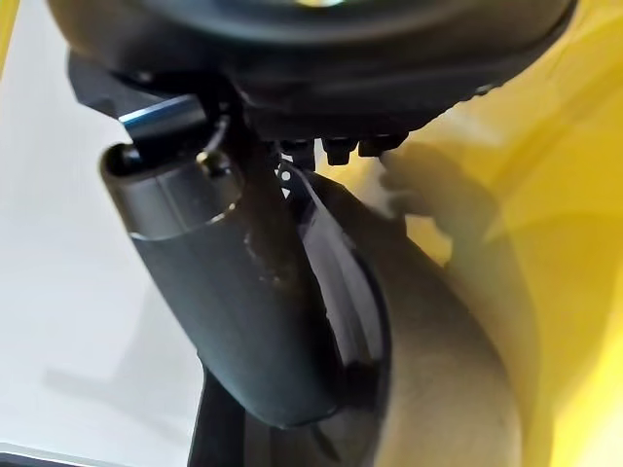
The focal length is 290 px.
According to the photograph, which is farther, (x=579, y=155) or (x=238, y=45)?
(x=579, y=155)

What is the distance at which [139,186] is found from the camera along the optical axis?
50mm

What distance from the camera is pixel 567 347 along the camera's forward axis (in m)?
0.082

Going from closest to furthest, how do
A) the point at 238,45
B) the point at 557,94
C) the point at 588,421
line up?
the point at 238,45 → the point at 588,421 → the point at 557,94

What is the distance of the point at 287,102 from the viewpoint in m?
0.062

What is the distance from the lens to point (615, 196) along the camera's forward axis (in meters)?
0.084

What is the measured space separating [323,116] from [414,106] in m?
0.021

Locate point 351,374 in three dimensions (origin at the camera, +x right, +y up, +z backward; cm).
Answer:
(1.2, -3.9, -8.7)

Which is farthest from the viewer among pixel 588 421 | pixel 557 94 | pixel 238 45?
pixel 557 94

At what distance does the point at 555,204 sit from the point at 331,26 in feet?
0.314

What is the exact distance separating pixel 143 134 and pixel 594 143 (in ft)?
0.422

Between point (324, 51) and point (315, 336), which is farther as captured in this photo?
point (315, 336)

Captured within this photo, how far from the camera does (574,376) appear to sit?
7.9 cm

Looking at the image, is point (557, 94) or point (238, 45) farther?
point (557, 94)

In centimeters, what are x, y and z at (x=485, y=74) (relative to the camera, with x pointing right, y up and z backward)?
(3.3, 3.2, -5.5)

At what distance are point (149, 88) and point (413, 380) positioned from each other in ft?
0.261

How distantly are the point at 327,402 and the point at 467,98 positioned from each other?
8.4cm

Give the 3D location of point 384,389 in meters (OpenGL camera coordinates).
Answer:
(0.016, -0.033, -0.066)

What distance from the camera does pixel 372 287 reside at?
0.265ft

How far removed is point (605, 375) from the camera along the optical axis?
7.4 cm

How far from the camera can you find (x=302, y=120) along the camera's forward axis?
0.233 ft

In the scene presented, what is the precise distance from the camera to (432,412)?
0.063 meters

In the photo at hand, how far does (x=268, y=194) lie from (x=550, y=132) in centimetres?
10.9
